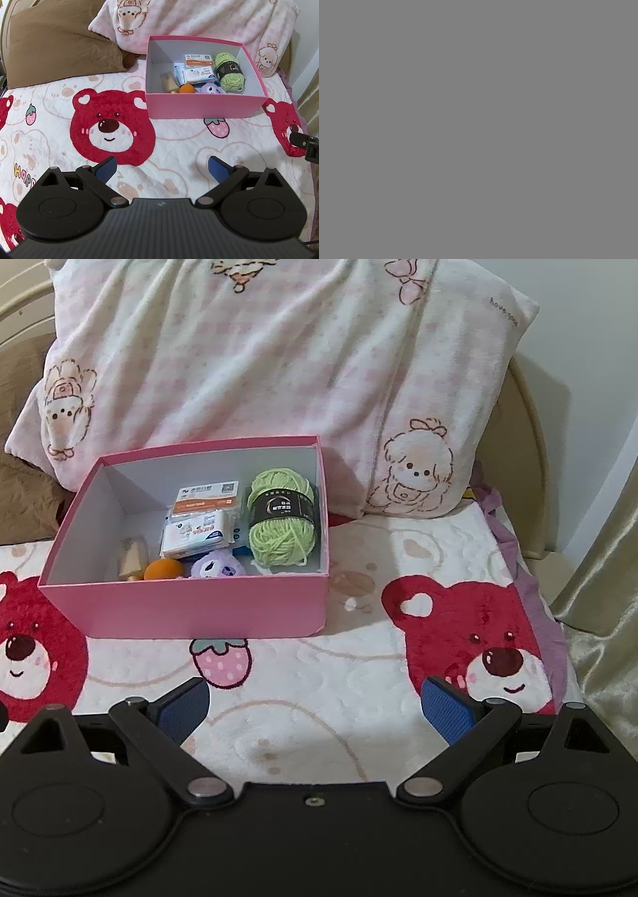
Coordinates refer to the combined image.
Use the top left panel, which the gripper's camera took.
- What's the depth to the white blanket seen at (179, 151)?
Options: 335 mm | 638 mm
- 335 mm
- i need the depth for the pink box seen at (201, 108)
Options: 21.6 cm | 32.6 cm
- 32.6 cm
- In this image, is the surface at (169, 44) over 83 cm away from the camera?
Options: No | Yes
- No
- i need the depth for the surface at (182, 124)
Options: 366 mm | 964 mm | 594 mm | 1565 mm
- 366 mm
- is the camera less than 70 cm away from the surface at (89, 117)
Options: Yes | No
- Yes
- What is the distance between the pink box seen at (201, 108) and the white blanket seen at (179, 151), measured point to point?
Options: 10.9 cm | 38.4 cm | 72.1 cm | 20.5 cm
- 10.9 cm
